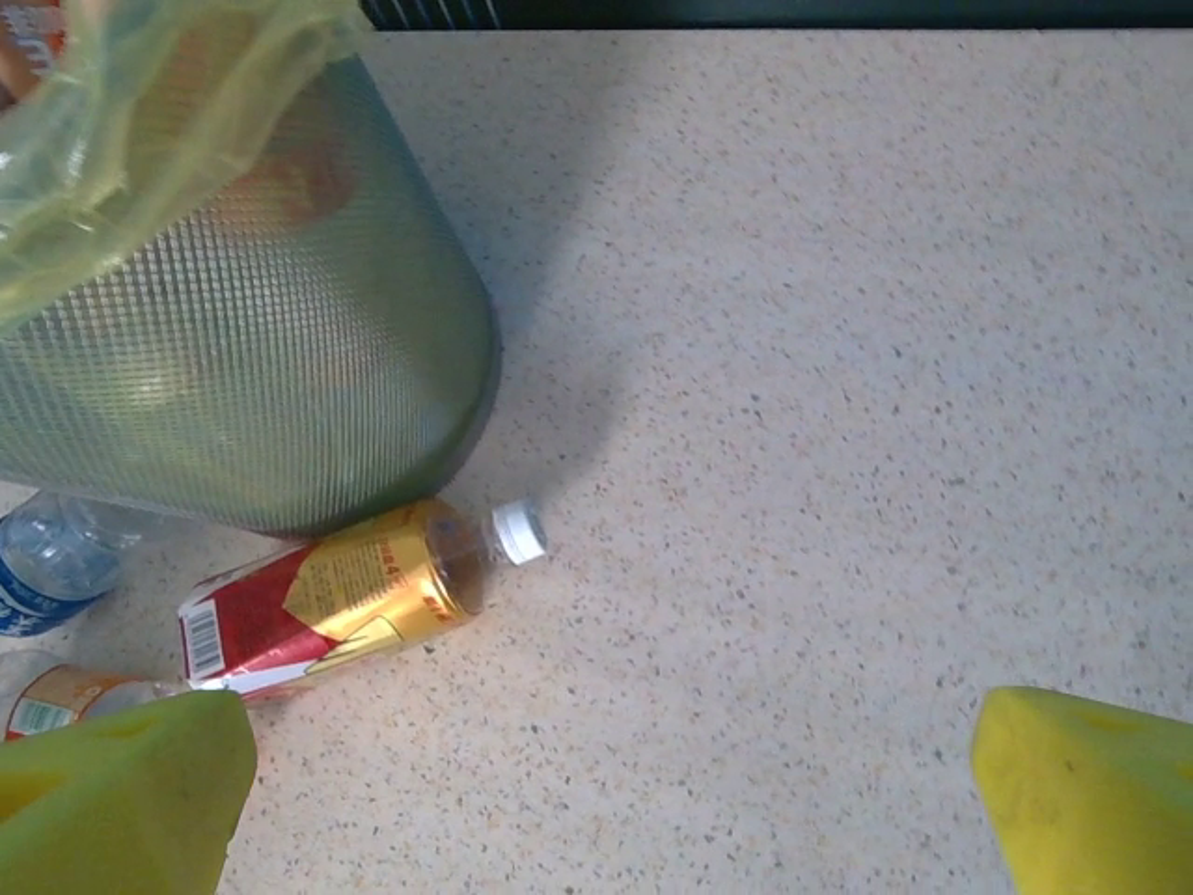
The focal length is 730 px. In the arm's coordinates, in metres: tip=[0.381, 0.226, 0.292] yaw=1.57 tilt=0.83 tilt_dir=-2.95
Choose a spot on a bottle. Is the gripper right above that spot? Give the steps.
Bottle: at (64, 545)
Spot straight below the gripper: (726, 723)
Offset right in the image ~ -0.347 m
Offset up in the image ~ 0.091 m
Image right, in the arm's axes = (cos(yaw), sin(yaw)) = (cos(1.57), sin(1.57)) = (0.001, 1.000)
Image up, in the arm's axes = (-sin(yaw), cos(yaw)) = (-1.000, 0.001)
Move = offset right * image right + offset up * image up = -0.347 * (0.001, 1.000) + 0.091 * (-1.000, 0.001) = (-0.091, -0.347) m
Target = tip + move = (0.381, 0.226) + (-0.091, -0.347) = (0.290, -0.121) m
Length of the move = sqrt((-0.091)**2 + (-0.347)**2) = 0.359 m
Lined up (within 0.02 m)? 0.359 >= 0.02, so no
